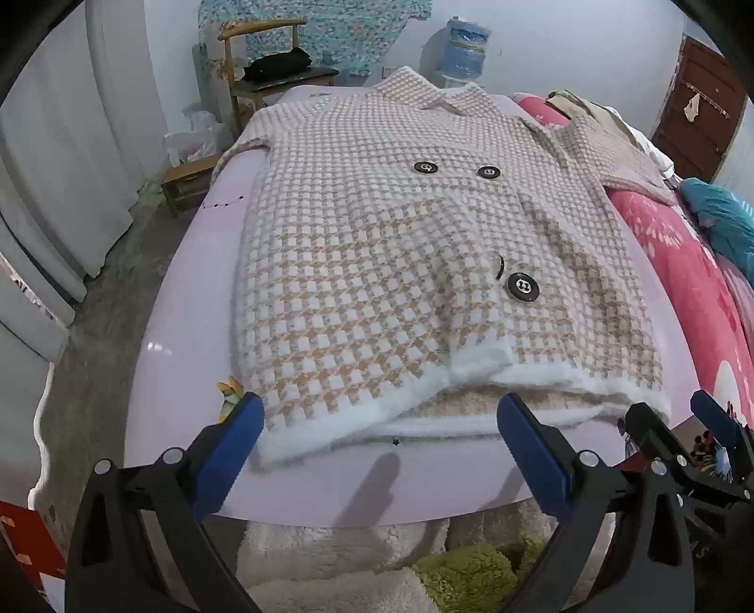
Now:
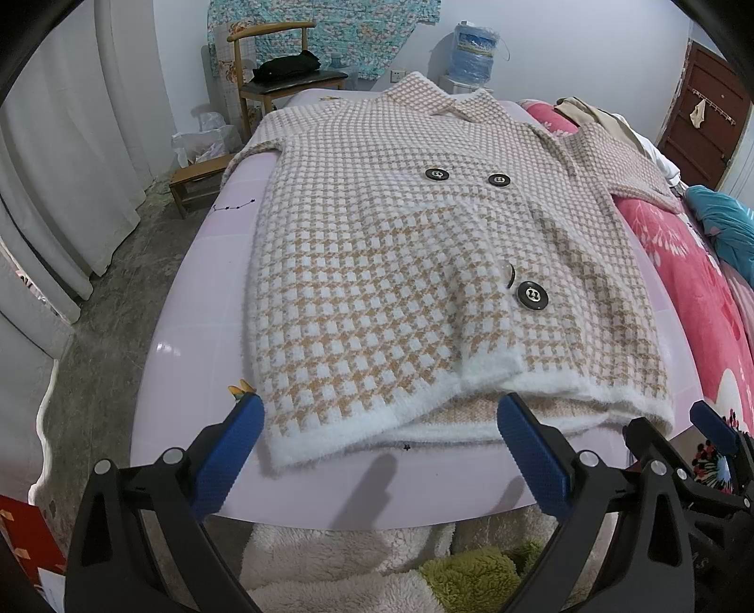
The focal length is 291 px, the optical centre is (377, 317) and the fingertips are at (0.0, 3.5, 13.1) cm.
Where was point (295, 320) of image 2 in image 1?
[280, 314]
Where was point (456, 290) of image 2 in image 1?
[444, 282]
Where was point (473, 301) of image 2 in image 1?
[461, 292]
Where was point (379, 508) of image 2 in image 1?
[373, 505]
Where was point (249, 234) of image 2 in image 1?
[237, 231]
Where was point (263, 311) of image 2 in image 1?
[250, 307]
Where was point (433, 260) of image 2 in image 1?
[421, 252]
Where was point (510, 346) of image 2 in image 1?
[499, 337]
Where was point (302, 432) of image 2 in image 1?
[288, 427]
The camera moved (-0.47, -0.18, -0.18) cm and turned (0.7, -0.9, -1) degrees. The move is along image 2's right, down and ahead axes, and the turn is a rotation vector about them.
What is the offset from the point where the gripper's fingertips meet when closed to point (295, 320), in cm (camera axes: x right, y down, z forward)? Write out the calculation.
In image 1: (280, 314)
Lens distortion: small
With the camera's turn undone = (280, 314) rotated by (-0.7, 0.9, 1) degrees = (285, 316)
Parallax in x = 285 − 295 = -10 px
Pixels from centre = 285 − 377 = -92 px
Depth = (focal length × move right − pixels from centre × move ahead) / parallax = (291 × (-0.47) − (-92) × (-0.18)) / (-10) = (-136.77 − 16.56) / (-10) = -153.33 / (-10) = 15.3 cm
Right of the camera ≈ -4.5 cm
Down from the camera ≈ 0.1 cm
Offset = (right, down, depth) − fingertips = (-4.5, 0.1, 15.3) − (0.0, 3.5, 13.1) = (-4.5, -3.4, 2.2) cm
Between the fingers? no
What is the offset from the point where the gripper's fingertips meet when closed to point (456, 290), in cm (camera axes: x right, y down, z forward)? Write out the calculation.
In image 1: (444, 282)
Lens distortion: small
With the camera's turn undone = (444, 282) rotated by (-0.7, 0.9, 1) degrees = (449, 287)
Parallax in x = 449 − 456 = -7 px, too small to triangulate
Estimated depth ≈ 16.8 cm
Right of the camera = (x − centre x) × depth / focal length = (456 − 377) × 16.8 / 291 = 4.6 cm
Down from the camera = (y − centre y) × depth / focal length = (290 − 317) × 16.8 / 291 = -1.6 cm
Offset = (right, down, depth) − fingertips = (4.6, -1.6, 16.8) − (0.0, 3.5, 13.1) = (4.6, -5.1, 3.7) cm
Between the fingers? no
